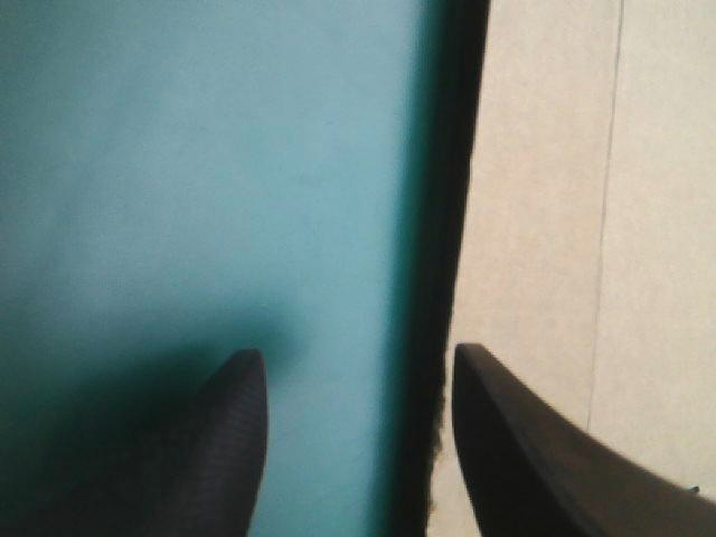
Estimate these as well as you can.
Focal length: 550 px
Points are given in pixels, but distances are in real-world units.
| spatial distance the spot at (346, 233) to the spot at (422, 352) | 4.7 cm. |
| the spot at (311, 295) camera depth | 14.6 cm. |
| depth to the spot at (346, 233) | 15.3 cm. |
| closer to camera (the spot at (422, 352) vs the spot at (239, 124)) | The spot at (239, 124). |
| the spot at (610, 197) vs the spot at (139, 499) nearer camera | The spot at (139, 499). |
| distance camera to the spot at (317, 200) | 14.7 cm. |
